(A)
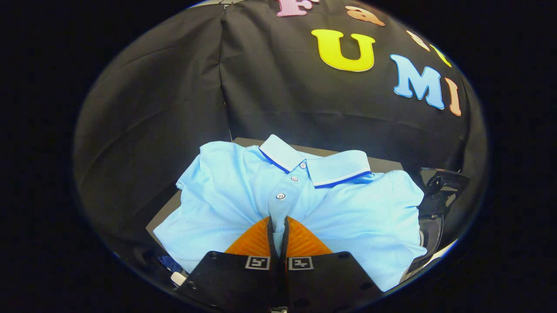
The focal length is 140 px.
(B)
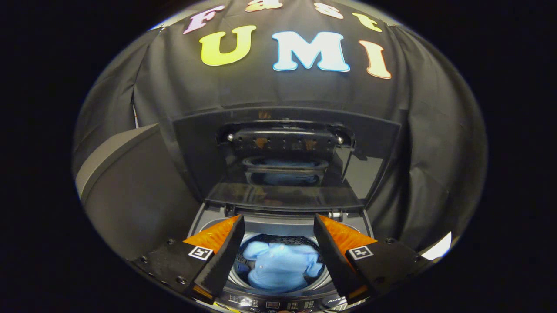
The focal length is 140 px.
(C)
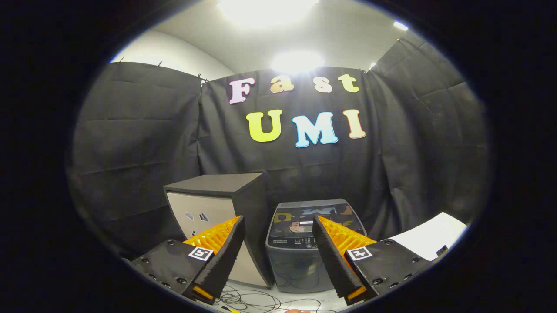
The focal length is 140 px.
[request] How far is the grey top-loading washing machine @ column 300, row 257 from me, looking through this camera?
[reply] 0.385 m.
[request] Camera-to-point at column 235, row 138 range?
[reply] 0.954 m.
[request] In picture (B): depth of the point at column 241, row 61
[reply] 0.521 m.
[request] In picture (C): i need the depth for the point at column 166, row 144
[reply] 0.733 m.
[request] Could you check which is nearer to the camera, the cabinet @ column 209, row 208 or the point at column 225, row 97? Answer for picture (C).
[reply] The cabinet @ column 209, row 208.
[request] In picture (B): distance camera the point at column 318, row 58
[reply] 0.491 m.
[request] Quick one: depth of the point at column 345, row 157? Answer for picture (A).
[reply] 0.193 m.
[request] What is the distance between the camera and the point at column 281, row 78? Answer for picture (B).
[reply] 0.573 m.
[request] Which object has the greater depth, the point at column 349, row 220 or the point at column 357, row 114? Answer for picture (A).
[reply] The point at column 357, row 114.
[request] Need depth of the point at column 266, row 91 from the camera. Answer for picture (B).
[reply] 0.611 m.
